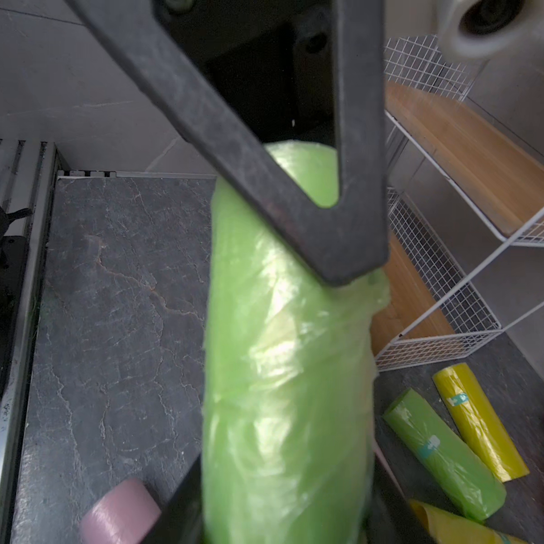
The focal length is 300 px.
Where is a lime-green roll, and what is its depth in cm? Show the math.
Position in the image: (472, 488)
Edges: (429, 471), (461, 440)
Size in the image = sqrt((461 - 429)^2 + (471 - 440)^2) = 45 px
Real size: about 4.9 cm
Depth = focal length * real size / size in the image = 300 * 4.9 / 45 = 32.7 cm
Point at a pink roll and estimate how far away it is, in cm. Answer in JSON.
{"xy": [119, 520], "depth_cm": 22.7}
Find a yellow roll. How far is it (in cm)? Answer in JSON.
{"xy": [481, 429], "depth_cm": 37.8}
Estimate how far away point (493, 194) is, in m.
0.266
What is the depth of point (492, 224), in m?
0.251
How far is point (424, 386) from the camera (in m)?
0.435
